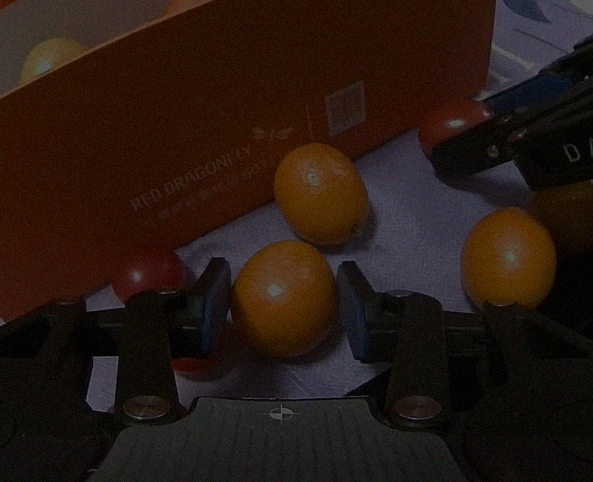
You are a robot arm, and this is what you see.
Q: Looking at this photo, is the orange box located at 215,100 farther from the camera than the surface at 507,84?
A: no
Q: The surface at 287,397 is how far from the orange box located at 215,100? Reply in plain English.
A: In the real scene, the orange box located at 215,100 and the surface at 287,397 are separated by 4.3 inches, point to point.
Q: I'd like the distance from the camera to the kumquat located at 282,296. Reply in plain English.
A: The distance from the camera to the kumquat located at 282,296 is 5.5 inches.
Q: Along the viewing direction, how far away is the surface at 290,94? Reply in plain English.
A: By my estimate, the surface at 290,94 is 6.8 inches from the camera.
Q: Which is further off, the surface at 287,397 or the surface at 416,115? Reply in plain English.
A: Of the surface at 287,397 and the surface at 416,115, the one farther from the camera is the surface at 416,115.
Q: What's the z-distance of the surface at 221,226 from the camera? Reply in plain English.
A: The image puts the surface at 221,226 at a depth of 8.1 inches.
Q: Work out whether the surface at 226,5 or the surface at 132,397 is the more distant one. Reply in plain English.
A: Given the surface at 226,5 and the surface at 132,397, the farther one from the lens is the surface at 226,5.
